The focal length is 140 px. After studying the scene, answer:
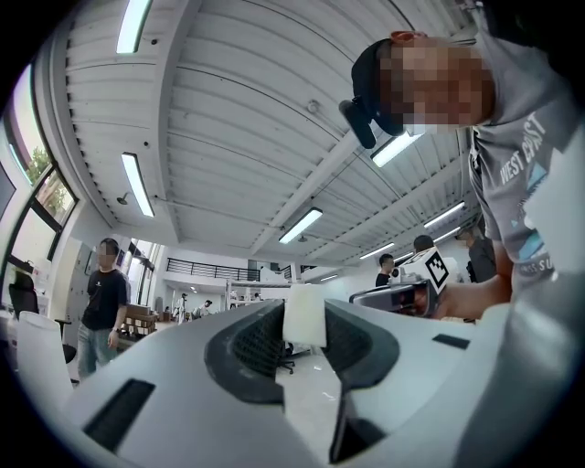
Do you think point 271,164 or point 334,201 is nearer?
point 271,164

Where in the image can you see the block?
[303,315]

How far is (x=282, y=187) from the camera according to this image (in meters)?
2.053

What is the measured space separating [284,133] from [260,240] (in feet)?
8.299

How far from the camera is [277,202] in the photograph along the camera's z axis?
2331 millimetres

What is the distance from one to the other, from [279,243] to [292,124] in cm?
290.8

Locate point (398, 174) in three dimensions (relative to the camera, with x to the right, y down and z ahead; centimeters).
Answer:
(172.9, -99.0, 189.1)

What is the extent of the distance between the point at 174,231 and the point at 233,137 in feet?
7.864

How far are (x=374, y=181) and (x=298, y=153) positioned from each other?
1.359 m

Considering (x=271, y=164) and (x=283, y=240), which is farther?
(x=283, y=240)

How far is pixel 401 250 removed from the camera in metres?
5.154

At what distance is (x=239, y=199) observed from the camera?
85.15 inches

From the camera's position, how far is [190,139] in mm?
1169

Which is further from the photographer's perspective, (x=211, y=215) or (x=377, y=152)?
(x=211, y=215)

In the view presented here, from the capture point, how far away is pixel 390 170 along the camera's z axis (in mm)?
1832

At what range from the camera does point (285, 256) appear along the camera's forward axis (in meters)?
4.366

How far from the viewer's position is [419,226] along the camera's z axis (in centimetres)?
356.1

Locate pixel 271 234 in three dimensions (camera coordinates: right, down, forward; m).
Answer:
(-0.528, 0.025, 2.975)
